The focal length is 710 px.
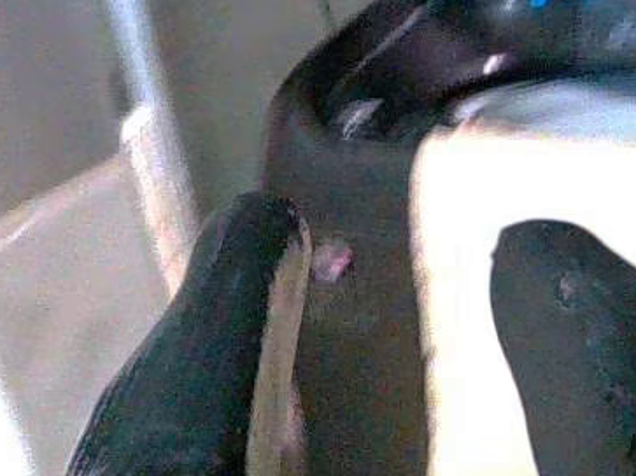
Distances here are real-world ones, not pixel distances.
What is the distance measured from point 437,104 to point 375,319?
255mm

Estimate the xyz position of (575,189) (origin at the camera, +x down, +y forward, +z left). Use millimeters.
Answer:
(-23, 328, -121)

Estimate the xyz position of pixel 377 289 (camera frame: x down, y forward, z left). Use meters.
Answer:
(0.028, 0.401, -0.033)

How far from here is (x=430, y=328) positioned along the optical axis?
0.392 m

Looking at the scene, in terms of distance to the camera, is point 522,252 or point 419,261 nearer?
point 522,252

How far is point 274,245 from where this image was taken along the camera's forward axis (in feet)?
0.276

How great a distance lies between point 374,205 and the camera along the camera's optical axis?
0.380 m

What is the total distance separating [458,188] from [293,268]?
0.908ft

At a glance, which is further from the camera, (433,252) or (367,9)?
(367,9)

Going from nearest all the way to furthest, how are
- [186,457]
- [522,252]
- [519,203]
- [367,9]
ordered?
[186,457], [522,252], [519,203], [367,9]

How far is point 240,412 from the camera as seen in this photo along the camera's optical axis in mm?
63

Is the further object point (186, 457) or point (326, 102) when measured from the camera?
point (326, 102)

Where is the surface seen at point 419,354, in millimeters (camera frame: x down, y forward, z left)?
(65, 405, -57)

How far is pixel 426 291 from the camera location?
0.383m

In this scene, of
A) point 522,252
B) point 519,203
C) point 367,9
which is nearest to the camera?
point 522,252

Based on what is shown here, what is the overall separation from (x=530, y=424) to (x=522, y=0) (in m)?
0.579

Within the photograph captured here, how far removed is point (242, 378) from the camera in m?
0.065

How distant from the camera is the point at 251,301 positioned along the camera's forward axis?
0.073 meters

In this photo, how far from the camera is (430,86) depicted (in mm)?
585

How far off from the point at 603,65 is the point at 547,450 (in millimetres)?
584

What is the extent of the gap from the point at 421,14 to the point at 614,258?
55.7 cm

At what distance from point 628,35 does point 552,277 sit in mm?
580

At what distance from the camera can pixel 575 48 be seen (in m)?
0.599
